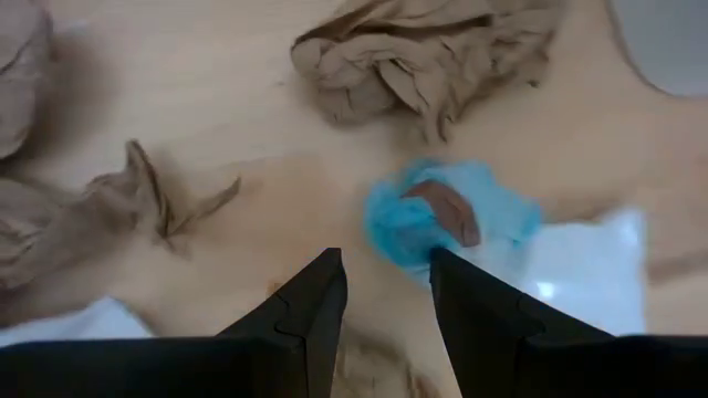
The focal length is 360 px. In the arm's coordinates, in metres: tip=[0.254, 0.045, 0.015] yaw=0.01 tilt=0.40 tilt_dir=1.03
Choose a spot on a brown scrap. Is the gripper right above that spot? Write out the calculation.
Brown scrap: at (449, 216)
Going straight down, the gripper lands at: (369, 252)
Gap right in the image ~ 0.020 m
Gap up in the image ~ 0.015 m
Image right, in the arm's axes = (cos(yaw), sin(yaw)) = (cos(0.01), sin(0.01)) = (1.000, 0.010)
Image up, in the arm's axes = (-sin(yaw), cos(yaw)) = (-0.010, 1.000)
Move = gap right * image right + gap up * image up = 0.020 * (1.000, 0.010) + 0.015 * (-0.010, 1.000) = (0.020, 0.015) m
New position = tip + move = (0.254, 0.045) + (0.020, 0.015) = (0.274, 0.060) m
Distance to move = sqrt(0.020**2 + 0.015**2) = 0.025 m
Lined up (within 0.02 m)? 0.025 >= 0.02, so no
